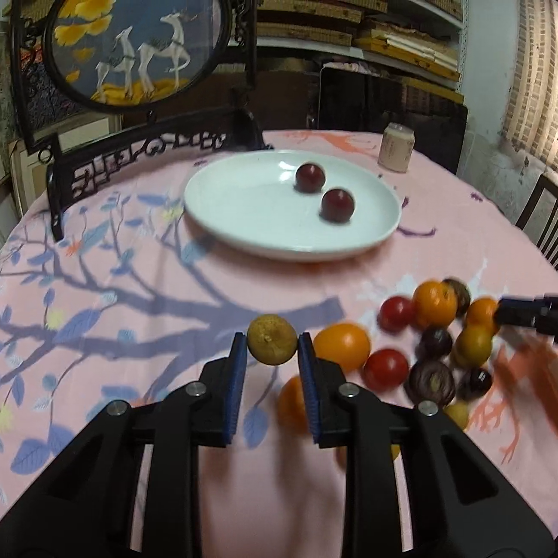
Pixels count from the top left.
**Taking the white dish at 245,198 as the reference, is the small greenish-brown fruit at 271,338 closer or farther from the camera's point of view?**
closer

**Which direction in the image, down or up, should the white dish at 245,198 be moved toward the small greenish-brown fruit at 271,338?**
down

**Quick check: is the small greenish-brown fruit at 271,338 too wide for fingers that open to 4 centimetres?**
nope

